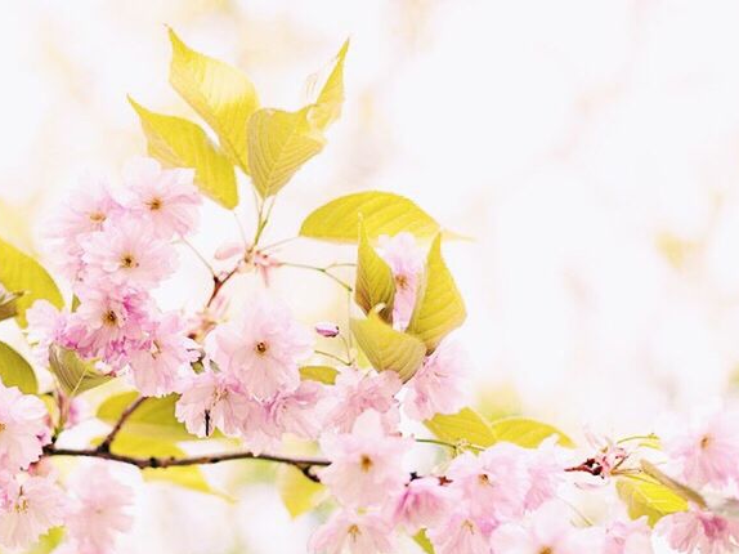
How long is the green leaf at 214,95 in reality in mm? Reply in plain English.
About 64 millimetres.

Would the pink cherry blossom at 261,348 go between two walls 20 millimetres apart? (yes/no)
no

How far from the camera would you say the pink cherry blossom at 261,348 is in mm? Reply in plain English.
I'd estimate 552 millimetres.

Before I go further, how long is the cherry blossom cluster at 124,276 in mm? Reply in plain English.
Looks like 79 millimetres.

